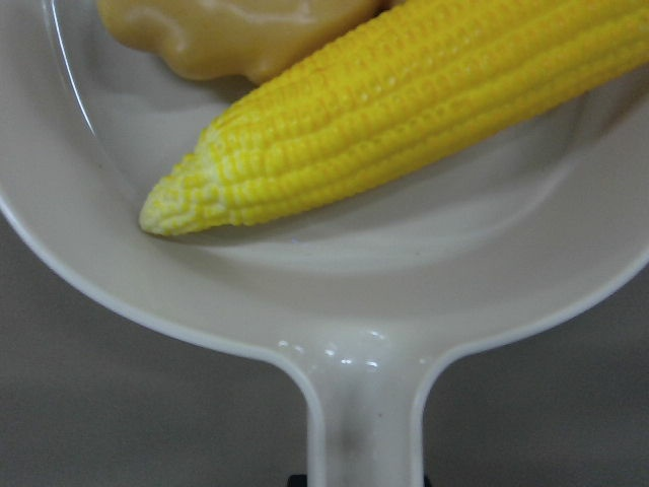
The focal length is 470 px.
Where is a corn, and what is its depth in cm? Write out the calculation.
Location: (436, 75)
Endpoints: (356, 29), (419, 167)
Span in the image = √((419 - 356)² + (167 - 29)²) = 152 px
Actual span ≈ 4.7 cm
Depth = focal length · actual span / span in the image = 470 · 4.7 / 152 = 14.5 cm
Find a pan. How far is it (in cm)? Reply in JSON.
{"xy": [361, 293], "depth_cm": 17.0}
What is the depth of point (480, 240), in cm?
18.3
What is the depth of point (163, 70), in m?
0.170
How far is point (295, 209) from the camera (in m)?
0.157
